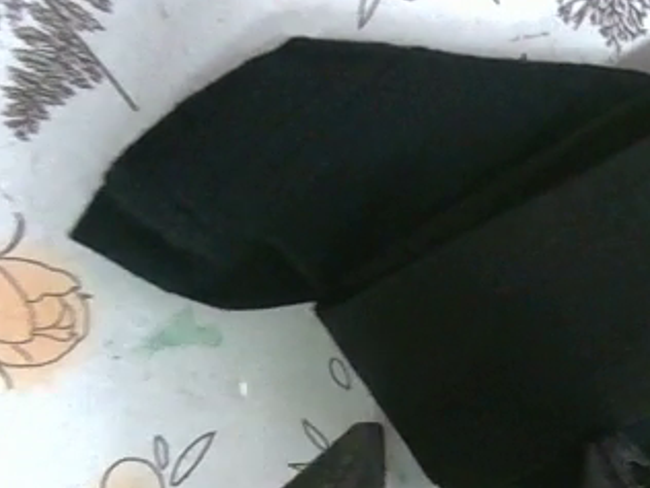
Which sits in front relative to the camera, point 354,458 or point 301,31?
point 354,458
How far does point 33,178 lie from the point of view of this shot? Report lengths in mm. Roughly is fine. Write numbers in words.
one hundred thirty-seven millimetres
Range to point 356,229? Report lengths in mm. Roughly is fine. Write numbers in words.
one hundred forty-four millimetres
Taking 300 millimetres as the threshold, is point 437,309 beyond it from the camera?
no
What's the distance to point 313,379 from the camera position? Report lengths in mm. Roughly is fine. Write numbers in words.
one hundred fifty millimetres
